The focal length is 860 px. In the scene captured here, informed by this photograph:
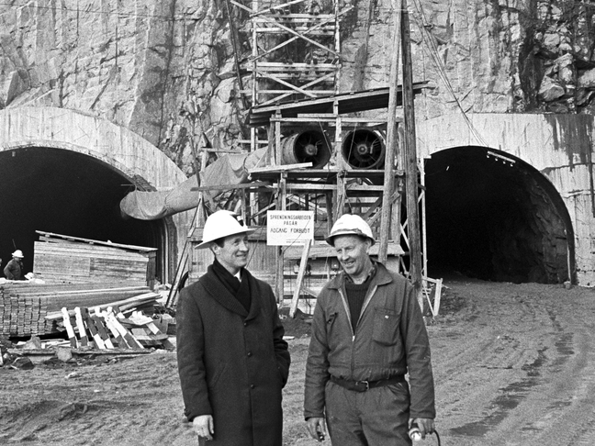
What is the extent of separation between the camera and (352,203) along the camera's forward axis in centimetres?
1788

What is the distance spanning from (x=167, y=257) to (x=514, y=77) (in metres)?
9.93

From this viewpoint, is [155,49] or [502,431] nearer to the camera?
[502,431]

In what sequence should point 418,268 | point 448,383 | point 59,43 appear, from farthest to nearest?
point 59,43 > point 418,268 > point 448,383

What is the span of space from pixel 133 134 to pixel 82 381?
11.3 m

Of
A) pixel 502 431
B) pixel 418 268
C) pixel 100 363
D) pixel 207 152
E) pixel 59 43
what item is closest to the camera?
pixel 502 431

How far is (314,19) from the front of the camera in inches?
874

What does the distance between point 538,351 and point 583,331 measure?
2.16 meters

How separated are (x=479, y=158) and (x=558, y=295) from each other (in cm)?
479

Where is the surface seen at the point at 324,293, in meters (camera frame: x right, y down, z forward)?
(0.13, 0.35, 4.32)

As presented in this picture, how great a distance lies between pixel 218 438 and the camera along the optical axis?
4.01 meters

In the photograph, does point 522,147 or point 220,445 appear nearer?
point 220,445

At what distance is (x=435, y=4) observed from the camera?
74.7 ft

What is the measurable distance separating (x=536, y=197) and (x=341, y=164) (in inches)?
318

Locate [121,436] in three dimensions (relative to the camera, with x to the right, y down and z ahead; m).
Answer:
(-1.55, 1.88, 7.43)

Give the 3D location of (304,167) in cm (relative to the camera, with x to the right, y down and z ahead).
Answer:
(12, -103, 1615)

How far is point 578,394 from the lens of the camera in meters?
9.02

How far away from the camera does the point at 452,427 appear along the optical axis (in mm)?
7591

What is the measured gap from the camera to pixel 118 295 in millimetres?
14224

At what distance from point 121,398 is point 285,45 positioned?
14285 millimetres

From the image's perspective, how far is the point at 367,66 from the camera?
22824 mm

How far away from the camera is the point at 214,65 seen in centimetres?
2372

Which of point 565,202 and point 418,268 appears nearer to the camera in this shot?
point 418,268
